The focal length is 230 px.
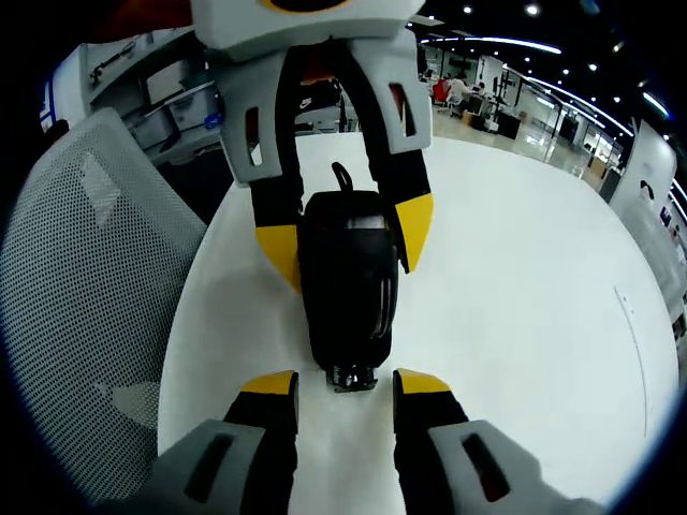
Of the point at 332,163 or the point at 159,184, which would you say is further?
the point at 332,163

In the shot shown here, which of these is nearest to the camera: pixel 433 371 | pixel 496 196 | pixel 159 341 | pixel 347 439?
pixel 347 439

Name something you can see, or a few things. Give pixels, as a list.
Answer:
- grey mesh chair [87,290]

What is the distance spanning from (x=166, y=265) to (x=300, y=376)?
175 mm

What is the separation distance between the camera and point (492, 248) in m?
0.202

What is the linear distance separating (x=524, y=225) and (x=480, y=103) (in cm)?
451.0

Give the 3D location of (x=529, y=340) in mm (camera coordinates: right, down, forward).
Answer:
(153, 63, 136)

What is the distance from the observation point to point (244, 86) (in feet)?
0.223

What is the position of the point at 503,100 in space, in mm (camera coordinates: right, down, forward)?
(3136, -3300, 2772)

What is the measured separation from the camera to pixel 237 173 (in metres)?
0.089

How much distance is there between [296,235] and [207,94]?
132.1 centimetres

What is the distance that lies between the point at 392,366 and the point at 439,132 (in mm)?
3396

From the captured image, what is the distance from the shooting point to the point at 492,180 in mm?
304

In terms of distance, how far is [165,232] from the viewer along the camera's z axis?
18.0 centimetres

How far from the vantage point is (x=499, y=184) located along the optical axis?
0.982 feet

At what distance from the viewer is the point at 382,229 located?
9.8 cm

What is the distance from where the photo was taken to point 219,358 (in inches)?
5.25

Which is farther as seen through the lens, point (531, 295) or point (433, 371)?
point (531, 295)
